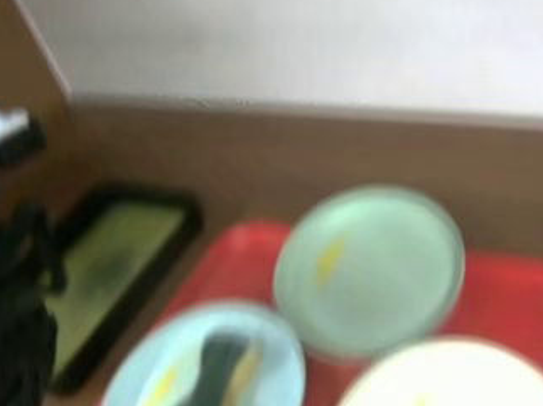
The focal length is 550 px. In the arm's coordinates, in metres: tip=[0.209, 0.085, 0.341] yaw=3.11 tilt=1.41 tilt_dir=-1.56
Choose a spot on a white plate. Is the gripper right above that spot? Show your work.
White plate: at (270, 405)
Going straight down, the gripper lands: below the picture
Error right in the picture ~ -0.126 m
Error up in the picture ~ 0.190 m
Picture right, in the arm's axes = (cos(yaw), sin(yaw)) = (cos(3.11), sin(3.11)) = (-1.000, 0.032)
Picture up, in the arm's axes = (-sin(yaw), cos(yaw)) = (-0.032, -1.000)
Move = error right * picture right + error up * picture up = -0.126 * (-1.000, 0.032) + 0.190 * (-0.032, -1.000) = (0.120, -0.194) m
Goal = tip + move = (0.209, 0.085) + (0.120, -0.194) = (0.329, -0.109) m
Length of the move = sqrt(0.120**2 + (-0.194)**2) = 0.228 m
Lined up (within 0.02 m)? 0.228 >= 0.02, so no
